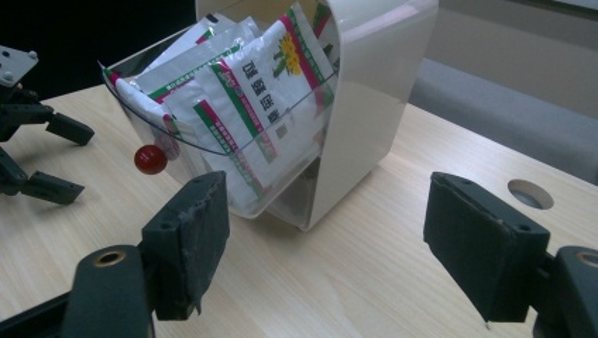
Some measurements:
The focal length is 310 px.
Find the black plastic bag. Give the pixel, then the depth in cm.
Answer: Not found.
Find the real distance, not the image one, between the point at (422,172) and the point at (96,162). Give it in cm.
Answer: 37.5 centimeters.
